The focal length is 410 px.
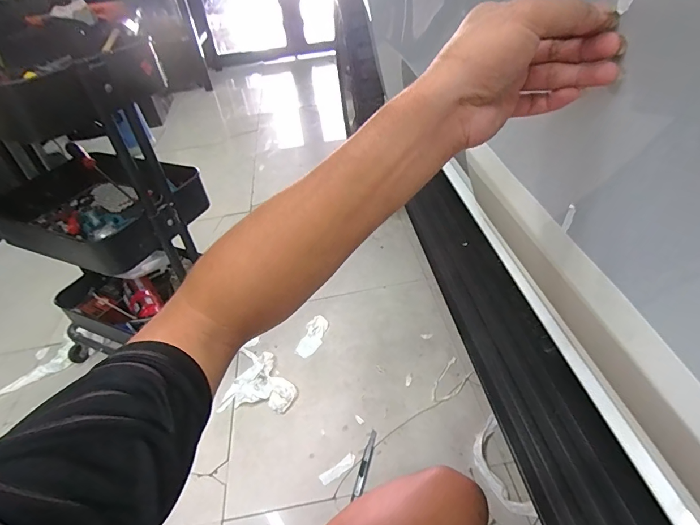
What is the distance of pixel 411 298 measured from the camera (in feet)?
4.175

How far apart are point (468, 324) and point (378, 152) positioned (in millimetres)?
472

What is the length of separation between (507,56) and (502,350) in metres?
0.484

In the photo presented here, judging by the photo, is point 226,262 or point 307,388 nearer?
point 226,262

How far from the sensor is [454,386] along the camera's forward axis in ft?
3.342

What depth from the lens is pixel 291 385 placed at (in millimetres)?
1077

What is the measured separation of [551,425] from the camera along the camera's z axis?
1.730ft

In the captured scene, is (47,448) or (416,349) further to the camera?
(416,349)

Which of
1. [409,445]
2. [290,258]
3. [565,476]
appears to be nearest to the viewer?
[290,258]

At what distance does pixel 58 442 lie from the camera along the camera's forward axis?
8.07 inches

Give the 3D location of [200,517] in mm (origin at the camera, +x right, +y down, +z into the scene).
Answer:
(-313, 536, 846)

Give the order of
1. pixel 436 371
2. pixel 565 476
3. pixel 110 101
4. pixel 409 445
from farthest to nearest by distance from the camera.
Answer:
pixel 436 371 > pixel 409 445 > pixel 110 101 > pixel 565 476

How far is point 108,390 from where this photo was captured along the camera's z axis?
24.3 centimetres

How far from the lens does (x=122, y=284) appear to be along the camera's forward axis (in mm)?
1188

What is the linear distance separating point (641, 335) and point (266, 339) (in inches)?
41.68

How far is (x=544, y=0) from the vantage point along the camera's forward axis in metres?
0.244

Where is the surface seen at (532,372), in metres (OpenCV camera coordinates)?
(0.269, 0.162, 0.587)

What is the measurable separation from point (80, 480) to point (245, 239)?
0.169 meters

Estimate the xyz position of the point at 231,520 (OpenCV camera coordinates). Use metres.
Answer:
(-0.246, 0.539, 0.839)

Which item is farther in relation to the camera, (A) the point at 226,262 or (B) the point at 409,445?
(B) the point at 409,445

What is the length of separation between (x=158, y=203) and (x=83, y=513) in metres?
0.763

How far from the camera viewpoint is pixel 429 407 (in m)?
0.981

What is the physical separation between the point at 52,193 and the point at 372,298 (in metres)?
0.916
